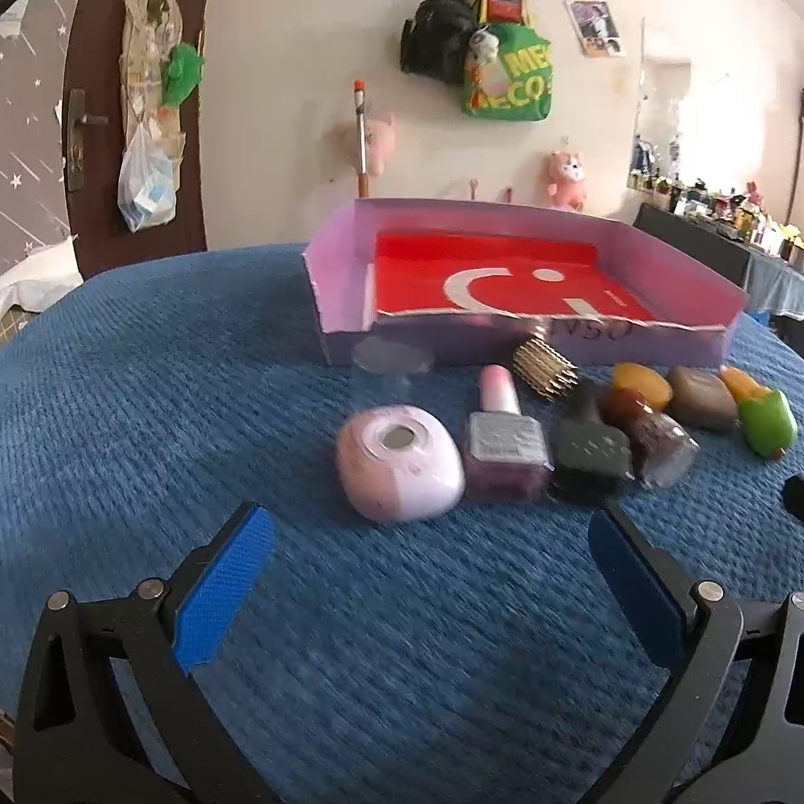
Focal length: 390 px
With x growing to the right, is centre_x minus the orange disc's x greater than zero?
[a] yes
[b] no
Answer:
b
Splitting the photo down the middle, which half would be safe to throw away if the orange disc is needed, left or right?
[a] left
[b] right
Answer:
a
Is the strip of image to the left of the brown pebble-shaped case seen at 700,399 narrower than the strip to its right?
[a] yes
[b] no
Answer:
b
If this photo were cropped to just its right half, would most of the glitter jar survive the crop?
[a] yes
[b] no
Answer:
a
